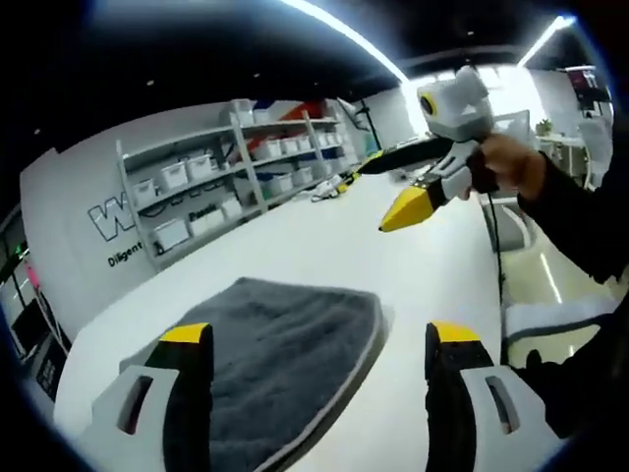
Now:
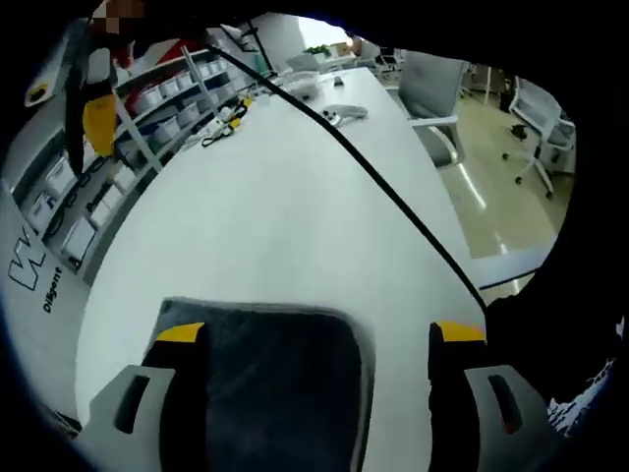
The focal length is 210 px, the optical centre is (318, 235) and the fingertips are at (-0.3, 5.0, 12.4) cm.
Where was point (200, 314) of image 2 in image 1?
[263, 287]
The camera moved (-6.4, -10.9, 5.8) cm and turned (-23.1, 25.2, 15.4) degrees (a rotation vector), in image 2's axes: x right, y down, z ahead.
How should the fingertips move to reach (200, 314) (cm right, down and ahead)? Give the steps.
Match in image 1: (263, 287)
Lens distortion: too large to triangulate
Depth by eye ≈ 24.6 cm
Right of the camera ≈ -16.5 cm
Down from the camera ≈ 11.0 cm
Offset = (right, down, depth) - fingertips = (-16.5, 11.0, 24.6) - (-0.3, 5.0, 12.4) = (-16.2, 6.0, 12.2) cm
Between the fingers? no
